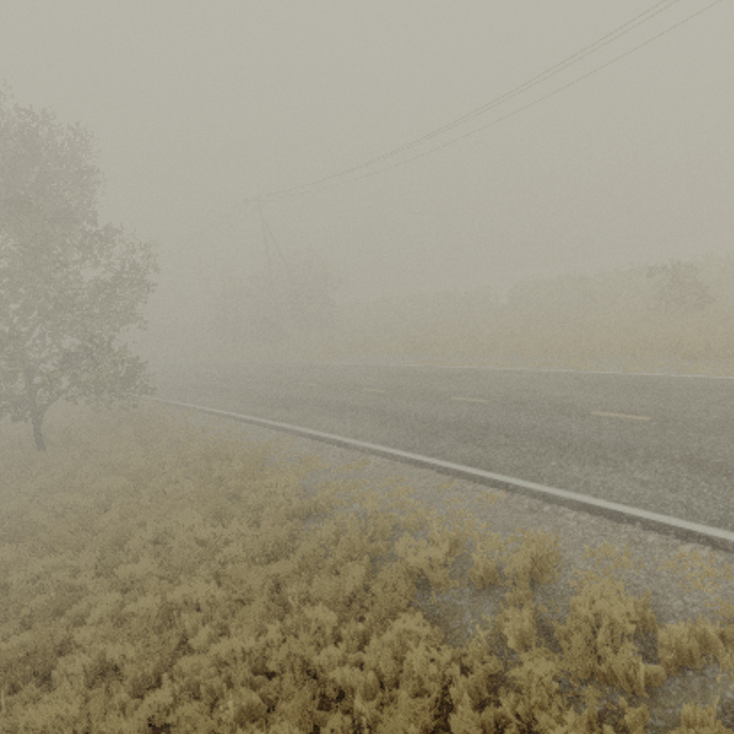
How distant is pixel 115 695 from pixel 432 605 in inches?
175

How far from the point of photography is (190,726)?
24.4ft

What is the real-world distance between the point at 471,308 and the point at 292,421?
73.0ft

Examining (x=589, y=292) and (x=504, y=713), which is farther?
(x=589, y=292)

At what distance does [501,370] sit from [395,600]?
1327 cm

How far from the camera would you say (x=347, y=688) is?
7447mm

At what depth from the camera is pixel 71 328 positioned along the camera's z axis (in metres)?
23.6

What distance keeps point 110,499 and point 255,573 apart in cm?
793

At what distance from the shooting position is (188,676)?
837cm

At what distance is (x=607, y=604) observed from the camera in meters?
6.84

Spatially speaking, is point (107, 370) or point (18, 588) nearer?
point (18, 588)

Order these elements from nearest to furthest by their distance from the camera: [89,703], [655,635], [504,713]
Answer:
[504,713], [655,635], [89,703]

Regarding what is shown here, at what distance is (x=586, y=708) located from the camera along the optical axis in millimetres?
6457

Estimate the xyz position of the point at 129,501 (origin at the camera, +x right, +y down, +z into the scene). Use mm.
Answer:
(-6048, 3371, 15106)

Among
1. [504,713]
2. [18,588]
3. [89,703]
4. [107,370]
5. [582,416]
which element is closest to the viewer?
[504,713]

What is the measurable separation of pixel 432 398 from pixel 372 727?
12.1 meters

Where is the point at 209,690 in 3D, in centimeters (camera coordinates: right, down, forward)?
(-212, 435, 825)

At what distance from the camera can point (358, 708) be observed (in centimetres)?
719

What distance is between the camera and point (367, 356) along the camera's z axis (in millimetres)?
31063

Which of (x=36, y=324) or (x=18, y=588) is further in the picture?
(x=36, y=324)

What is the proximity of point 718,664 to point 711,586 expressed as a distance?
1.40 meters

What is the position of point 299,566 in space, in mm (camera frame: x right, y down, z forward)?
(-1180, 3506, 10537)
